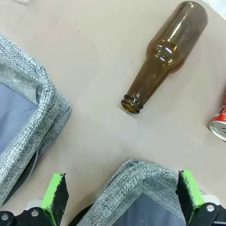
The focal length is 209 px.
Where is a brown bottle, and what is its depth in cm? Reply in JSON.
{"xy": [164, 54], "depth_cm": 25.3}
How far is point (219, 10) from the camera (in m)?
0.339
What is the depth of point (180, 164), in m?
0.280
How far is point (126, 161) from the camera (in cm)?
26.5
